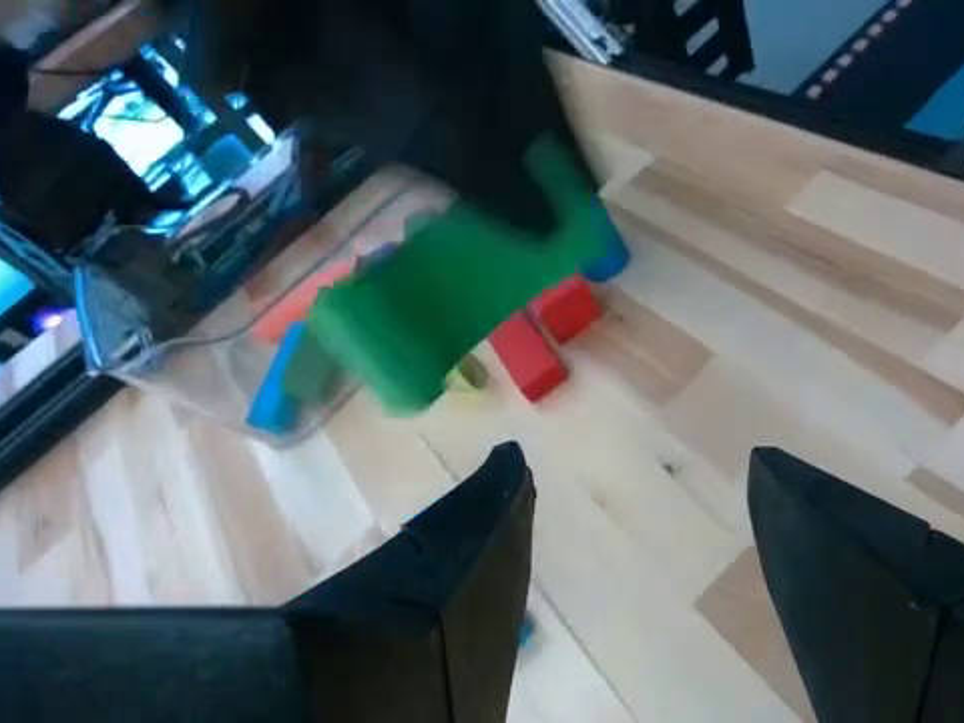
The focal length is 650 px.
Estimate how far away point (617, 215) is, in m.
0.392
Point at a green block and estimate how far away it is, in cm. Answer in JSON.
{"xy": [394, 342], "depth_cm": 14.1}
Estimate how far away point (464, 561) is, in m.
0.067
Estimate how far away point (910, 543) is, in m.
0.070
